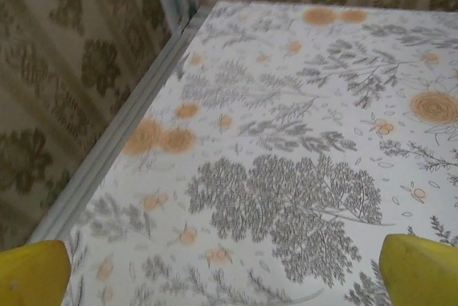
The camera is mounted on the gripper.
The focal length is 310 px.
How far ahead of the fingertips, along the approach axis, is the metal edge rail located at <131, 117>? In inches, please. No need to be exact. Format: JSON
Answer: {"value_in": 11}
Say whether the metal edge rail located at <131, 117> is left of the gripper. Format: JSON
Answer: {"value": true}
